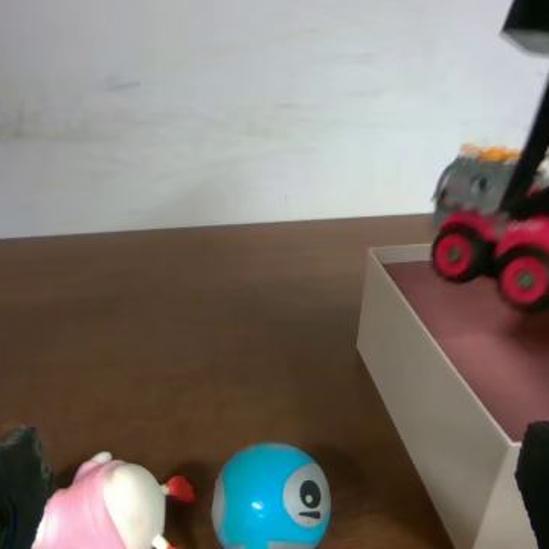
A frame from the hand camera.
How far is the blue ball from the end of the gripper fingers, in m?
It's 0.146 metres.
